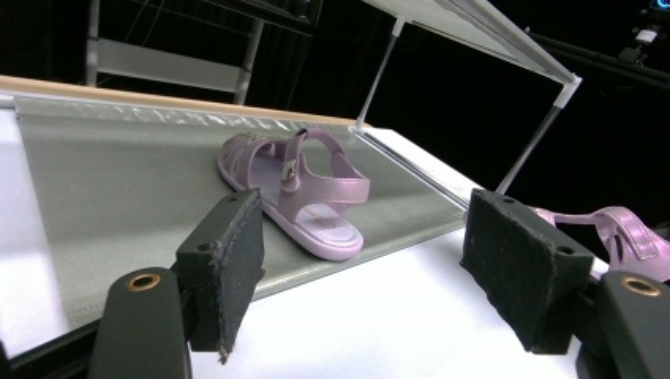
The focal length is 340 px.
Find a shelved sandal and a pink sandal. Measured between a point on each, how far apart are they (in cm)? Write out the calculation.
Shelved sandal: pixel (308, 199), depth: about 24.2 cm
Pink sandal: pixel (639, 248), depth: about 24.3 cm
Offset across the image: about 23.8 cm
Depth offset = 24.3 - 24.2 = 0.1 cm
Total distance = sqrt(offset across the image^2 + depth offset^2) = sqrt(23.8^2 + 0.1^2) = 23.8 cm
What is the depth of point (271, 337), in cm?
19.2
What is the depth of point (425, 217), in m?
0.393
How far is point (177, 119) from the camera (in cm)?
37.4
